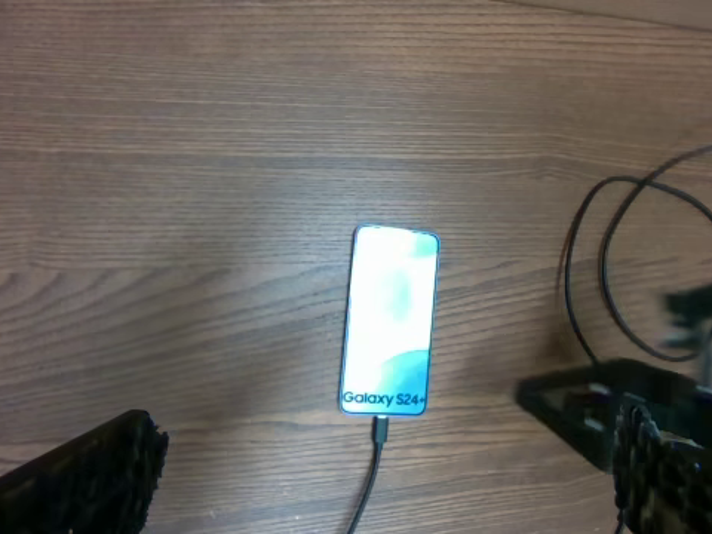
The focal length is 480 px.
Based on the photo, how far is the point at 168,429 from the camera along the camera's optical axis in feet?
1.246

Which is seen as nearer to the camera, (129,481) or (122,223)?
(129,481)

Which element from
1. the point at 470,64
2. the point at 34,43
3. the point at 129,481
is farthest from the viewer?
the point at 470,64

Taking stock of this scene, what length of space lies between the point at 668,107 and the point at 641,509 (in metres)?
0.546

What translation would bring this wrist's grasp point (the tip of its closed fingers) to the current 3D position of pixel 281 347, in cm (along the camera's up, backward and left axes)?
(-3.2, -30.5, 6.7)

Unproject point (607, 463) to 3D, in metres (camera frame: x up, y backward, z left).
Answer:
(-0.112, -0.262, -0.143)

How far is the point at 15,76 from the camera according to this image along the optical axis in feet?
1.239

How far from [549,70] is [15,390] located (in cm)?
53.4

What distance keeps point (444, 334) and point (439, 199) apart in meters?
0.122

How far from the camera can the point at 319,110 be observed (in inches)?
16.56

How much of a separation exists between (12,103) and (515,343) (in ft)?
1.483

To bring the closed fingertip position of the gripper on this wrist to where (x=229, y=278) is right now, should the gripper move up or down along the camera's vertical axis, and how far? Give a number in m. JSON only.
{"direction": "up", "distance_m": 0.025}

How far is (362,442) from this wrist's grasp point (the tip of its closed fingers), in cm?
33.3

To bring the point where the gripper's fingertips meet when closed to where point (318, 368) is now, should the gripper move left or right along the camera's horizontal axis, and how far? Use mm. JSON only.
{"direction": "left", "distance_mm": 38}

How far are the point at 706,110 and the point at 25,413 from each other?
704 millimetres

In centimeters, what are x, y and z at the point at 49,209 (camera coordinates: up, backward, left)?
(4.3, -37.5, 22.7)

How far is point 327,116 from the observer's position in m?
0.421

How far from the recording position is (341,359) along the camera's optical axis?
0.408 meters

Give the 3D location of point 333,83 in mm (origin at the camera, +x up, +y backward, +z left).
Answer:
(160, -425, 20)

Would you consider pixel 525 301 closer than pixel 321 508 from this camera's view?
No

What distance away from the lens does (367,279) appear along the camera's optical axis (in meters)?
0.410

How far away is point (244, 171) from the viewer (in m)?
0.405

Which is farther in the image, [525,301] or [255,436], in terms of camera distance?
[525,301]

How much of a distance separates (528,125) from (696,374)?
1.041ft

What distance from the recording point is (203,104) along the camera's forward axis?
402mm

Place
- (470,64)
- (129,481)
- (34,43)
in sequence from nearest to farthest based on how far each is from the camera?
(129,481) < (34,43) < (470,64)

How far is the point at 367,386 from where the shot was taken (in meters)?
0.403
